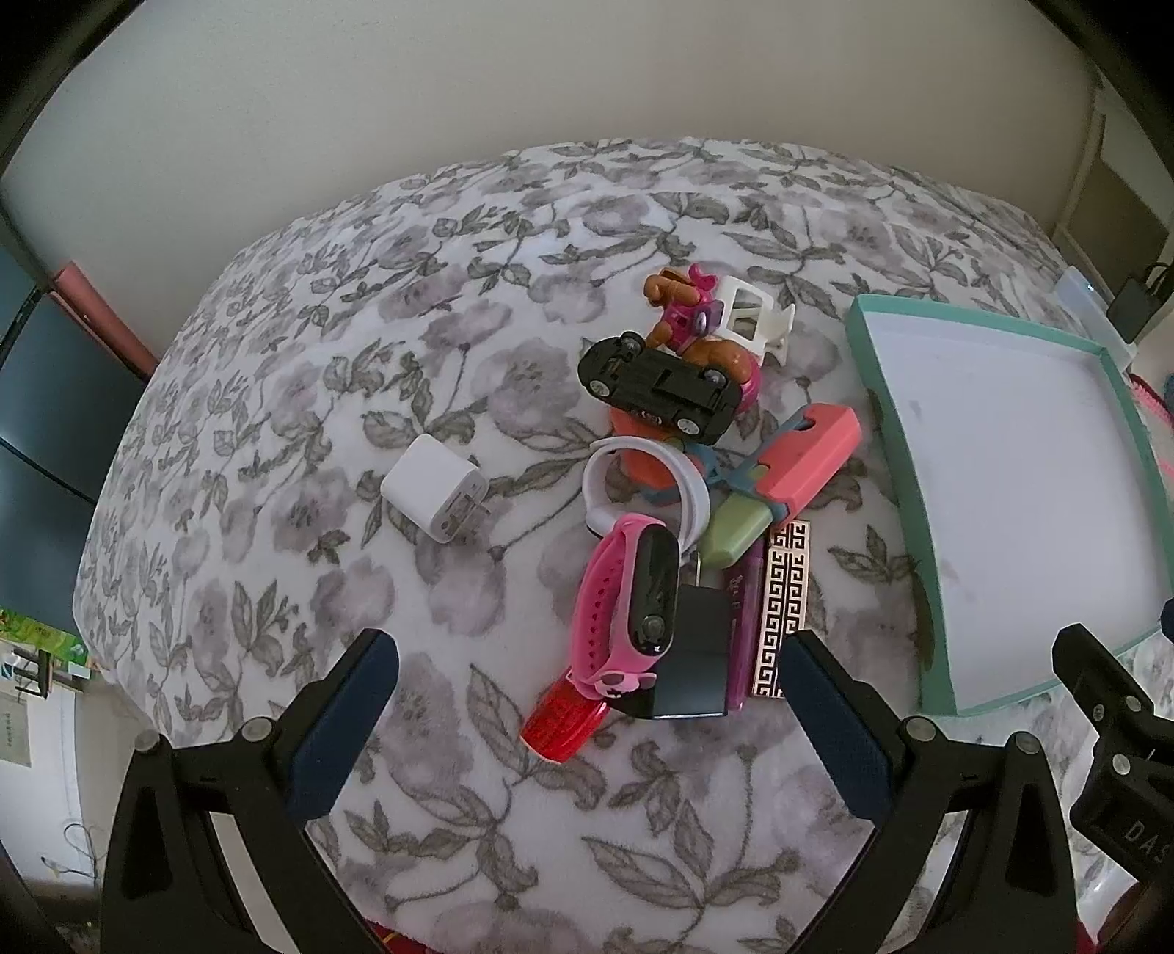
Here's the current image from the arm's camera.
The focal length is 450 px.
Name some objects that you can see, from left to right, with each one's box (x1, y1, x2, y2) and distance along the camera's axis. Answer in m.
1. white charger adapter: [380, 434, 488, 543]; 0.213 m
2. red plastic cap: [520, 673, 610, 763]; 0.169 m
3. pink wristwatch: [568, 513, 680, 699]; 0.136 m
4. black toy car: [578, 332, 741, 445]; 0.191 m
5. white plastic ring: [582, 436, 710, 559]; 0.196 m
6. pink toy figure: [644, 264, 723, 354]; 0.198 m
7. green plastic piece: [698, 493, 772, 569]; 0.181 m
8. purple pen: [724, 536, 766, 712]; 0.182 m
9. patterned rectangular stick: [751, 520, 810, 698]; 0.178 m
10. red plastic cap: [754, 404, 862, 517]; 0.177 m

